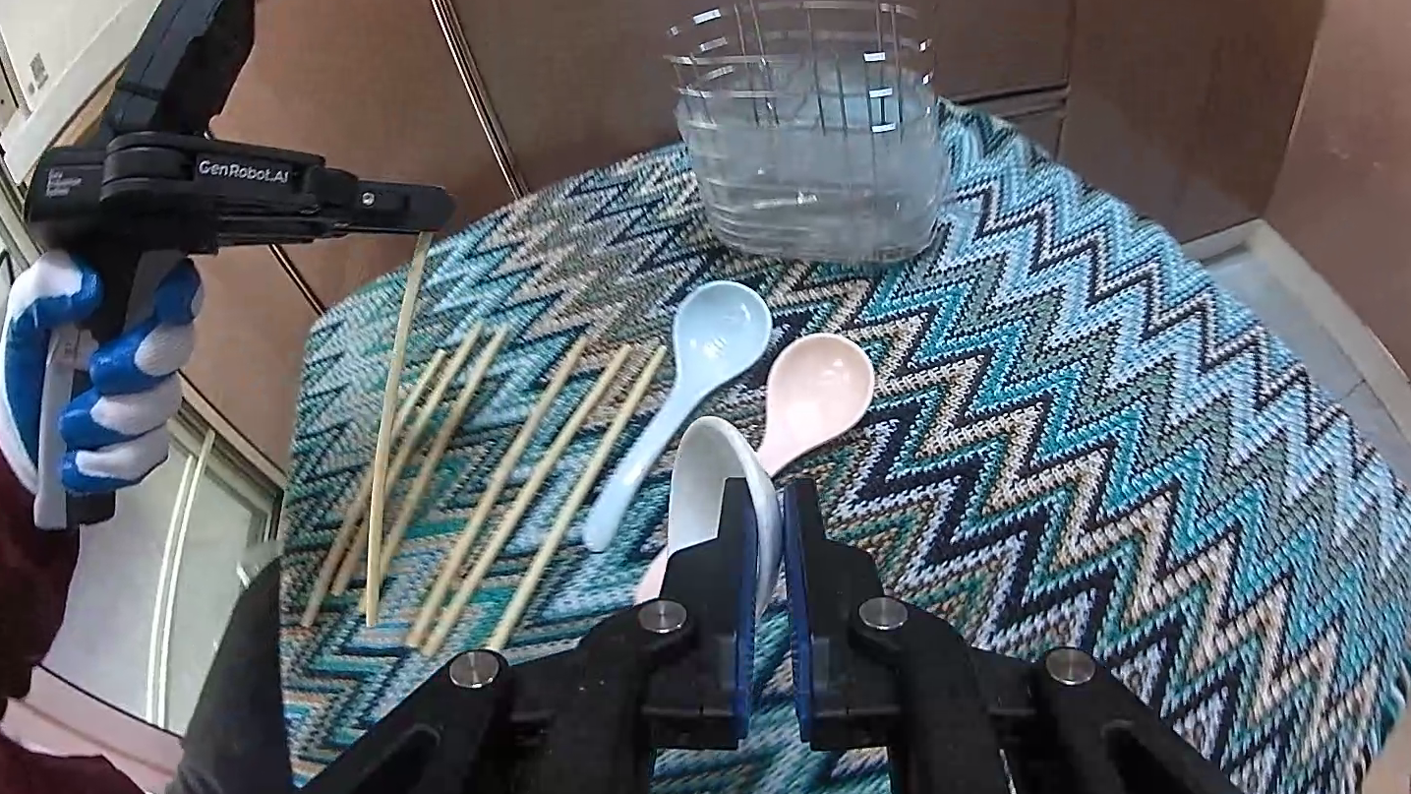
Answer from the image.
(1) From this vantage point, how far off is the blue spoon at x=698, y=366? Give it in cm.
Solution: About 30.4 cm
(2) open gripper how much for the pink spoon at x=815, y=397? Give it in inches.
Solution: About 2.2 in
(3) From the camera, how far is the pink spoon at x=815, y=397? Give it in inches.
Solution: About 10.8 in
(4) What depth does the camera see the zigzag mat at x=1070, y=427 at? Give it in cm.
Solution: About 25.9 cm
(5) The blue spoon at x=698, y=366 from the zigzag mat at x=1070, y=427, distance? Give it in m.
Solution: About 0.185 m
